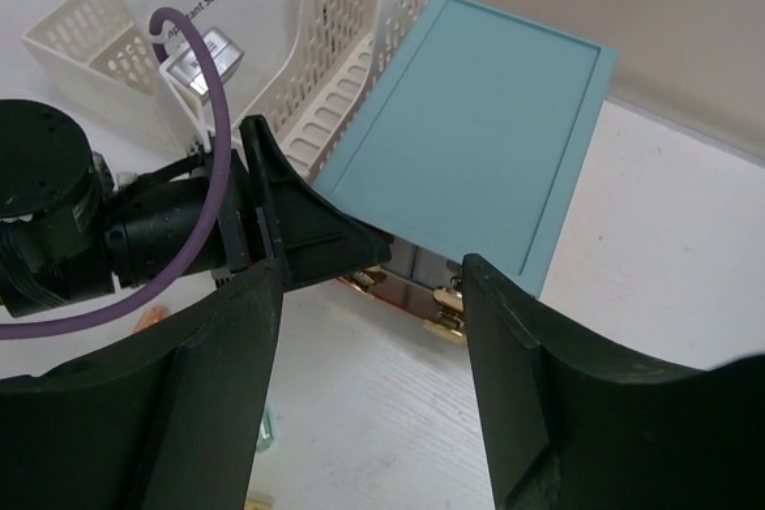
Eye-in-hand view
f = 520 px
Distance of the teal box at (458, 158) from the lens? 0.361 metres.
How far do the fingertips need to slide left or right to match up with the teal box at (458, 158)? Right by 0.054 metres.
